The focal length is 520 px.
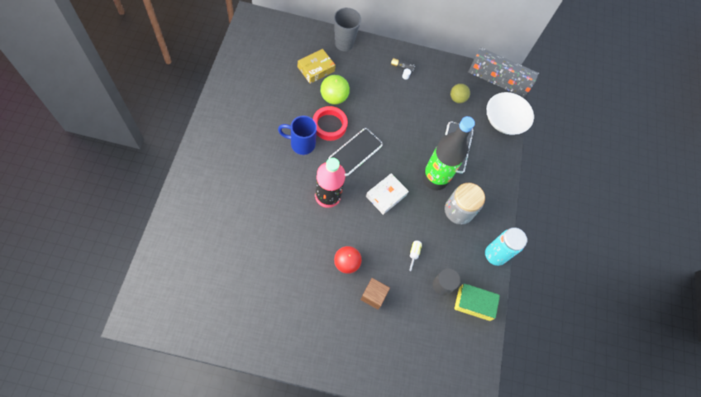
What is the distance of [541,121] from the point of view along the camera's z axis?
254.2 centimetres

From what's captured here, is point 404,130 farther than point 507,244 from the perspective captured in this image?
Yes

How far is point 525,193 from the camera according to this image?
2.38 meters

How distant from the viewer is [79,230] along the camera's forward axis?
2.11 m

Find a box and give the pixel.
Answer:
[503, 72]

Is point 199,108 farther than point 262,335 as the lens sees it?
Yes

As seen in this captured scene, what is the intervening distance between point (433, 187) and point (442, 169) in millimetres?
111

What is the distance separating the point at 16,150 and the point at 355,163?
1636mm

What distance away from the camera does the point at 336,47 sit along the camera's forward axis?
5.283 feet

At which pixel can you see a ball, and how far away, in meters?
[460, 93], 1.526 meters

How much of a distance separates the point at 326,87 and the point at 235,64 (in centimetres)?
29.8

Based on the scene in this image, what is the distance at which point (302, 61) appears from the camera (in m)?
1.54

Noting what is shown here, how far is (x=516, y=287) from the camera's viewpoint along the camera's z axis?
2197 mm

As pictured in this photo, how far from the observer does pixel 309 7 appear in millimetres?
1797

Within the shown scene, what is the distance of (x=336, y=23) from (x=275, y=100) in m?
0.28

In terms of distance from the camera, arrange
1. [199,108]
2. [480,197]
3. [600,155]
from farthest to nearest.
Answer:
[600,155]
[199,108]
[480,197]

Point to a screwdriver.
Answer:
(415,251)

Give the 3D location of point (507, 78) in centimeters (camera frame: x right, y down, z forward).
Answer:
(47.6, -36.4, 156.7)

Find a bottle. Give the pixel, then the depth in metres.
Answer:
(330, 183), 1.269 metres

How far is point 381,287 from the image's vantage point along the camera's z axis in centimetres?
127.5

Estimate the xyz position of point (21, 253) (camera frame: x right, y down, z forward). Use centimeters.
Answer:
(-130.1, 21.8, 205.2)
